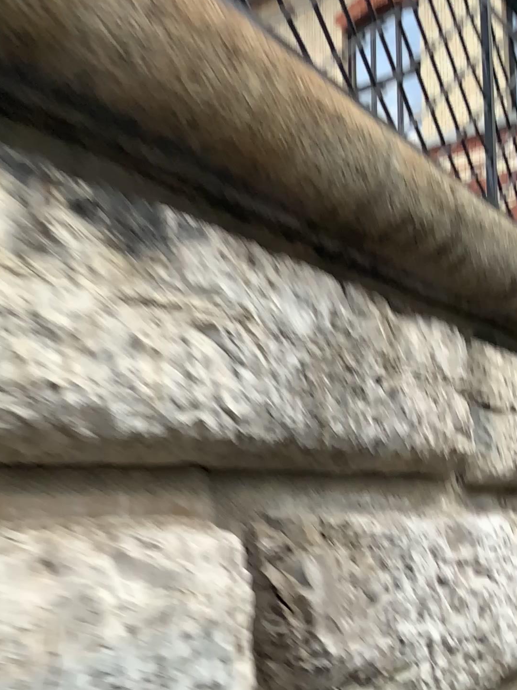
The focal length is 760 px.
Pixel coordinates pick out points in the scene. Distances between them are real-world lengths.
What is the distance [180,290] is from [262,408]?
215 millimetres

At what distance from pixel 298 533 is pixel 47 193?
642 mm

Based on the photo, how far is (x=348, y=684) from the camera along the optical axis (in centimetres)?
111

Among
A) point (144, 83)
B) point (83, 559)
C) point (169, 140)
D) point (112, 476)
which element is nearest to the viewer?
point (83, 559)

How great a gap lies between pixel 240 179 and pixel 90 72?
347mm

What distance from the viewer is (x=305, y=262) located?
4.46 ft

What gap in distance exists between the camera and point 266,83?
1.00 m

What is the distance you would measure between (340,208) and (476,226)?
434 mm

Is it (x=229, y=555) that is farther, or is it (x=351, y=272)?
(x=351, y=272)

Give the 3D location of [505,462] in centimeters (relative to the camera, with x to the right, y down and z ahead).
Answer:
(57, 27, 176)

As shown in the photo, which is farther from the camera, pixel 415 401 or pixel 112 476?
pixel 415 401

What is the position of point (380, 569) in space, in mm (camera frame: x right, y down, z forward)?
(202, 373, 1265)

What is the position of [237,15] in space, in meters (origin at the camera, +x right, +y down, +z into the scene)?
(-0.03, -0.42, 0.98)

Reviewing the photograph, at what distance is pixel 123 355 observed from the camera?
2.79 feet

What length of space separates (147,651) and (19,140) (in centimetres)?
60

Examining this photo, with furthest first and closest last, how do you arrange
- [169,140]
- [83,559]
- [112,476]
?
[169,140], [112,476], [83,559]

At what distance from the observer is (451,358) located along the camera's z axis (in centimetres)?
163

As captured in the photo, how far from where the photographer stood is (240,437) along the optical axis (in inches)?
40.1

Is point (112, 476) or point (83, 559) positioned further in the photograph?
point (112, 476)

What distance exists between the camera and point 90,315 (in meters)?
0.82

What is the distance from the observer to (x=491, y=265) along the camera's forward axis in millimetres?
1668

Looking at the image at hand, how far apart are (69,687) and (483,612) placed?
1.03 metres

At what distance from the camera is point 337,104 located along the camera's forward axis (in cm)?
112
